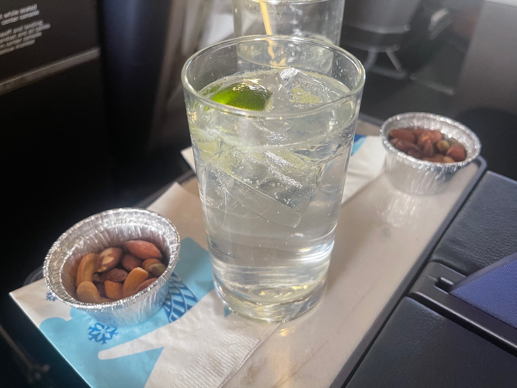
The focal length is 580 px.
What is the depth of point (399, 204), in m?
0.339
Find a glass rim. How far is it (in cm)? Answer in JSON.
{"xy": [271, 114], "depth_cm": 19.9}
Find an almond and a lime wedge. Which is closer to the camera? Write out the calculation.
Almond: pixel (142, 249), depth: about 28.0 cm
Lime wedge: pixel (244, 96), depth: about 22.6 cm
Depths: 22.6 < 28.0
Closer: lime wedge
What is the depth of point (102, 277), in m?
0.272
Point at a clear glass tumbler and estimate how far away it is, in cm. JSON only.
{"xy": [271, 164], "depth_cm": 22.1}
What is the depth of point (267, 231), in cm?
23.5
